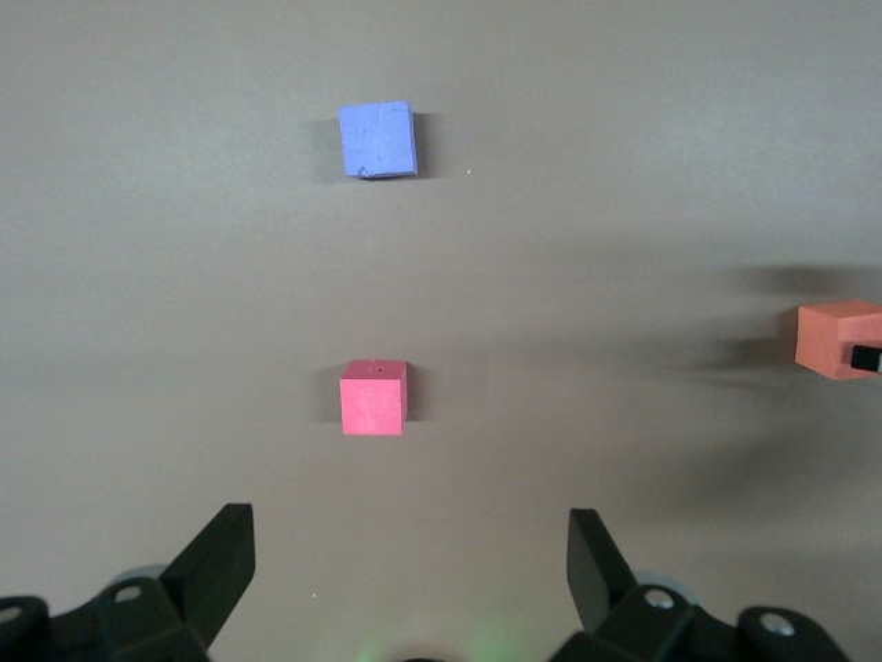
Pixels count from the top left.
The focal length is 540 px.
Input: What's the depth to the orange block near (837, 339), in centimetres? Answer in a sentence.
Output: Looking through the camera, the orange block near (837, 339) is about 50.6 centimetres away.
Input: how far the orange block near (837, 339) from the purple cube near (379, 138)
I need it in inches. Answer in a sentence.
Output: Between the orange block near (837, 339) and the purple cube near (379, 138), the distance is 18.4 inches.
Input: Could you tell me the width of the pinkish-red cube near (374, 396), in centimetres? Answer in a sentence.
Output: The physical width of the pinkish-red cube near (374, 396) comes out to 6.7 centimetres.
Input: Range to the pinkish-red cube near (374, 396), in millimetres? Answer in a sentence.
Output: From where the picture was taken, the pinkish-red cube near (374, 396) is about 526 millimetres away.
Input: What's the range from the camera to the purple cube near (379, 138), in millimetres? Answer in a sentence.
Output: The range from the camera to the purple cube near (379, 138) is 464 millimetres.
